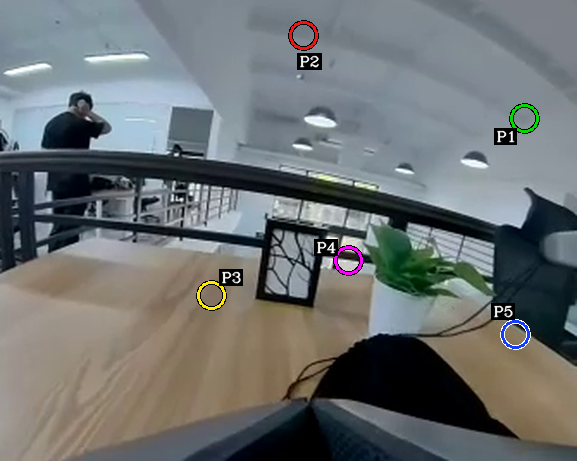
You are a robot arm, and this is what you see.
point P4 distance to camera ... 0.9 m
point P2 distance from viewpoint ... 3.8 m
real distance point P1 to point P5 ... 5.7 m
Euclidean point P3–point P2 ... 4.6 m
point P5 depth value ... 0.5 m
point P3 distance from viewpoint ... 0.5 m
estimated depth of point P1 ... 3.8 m
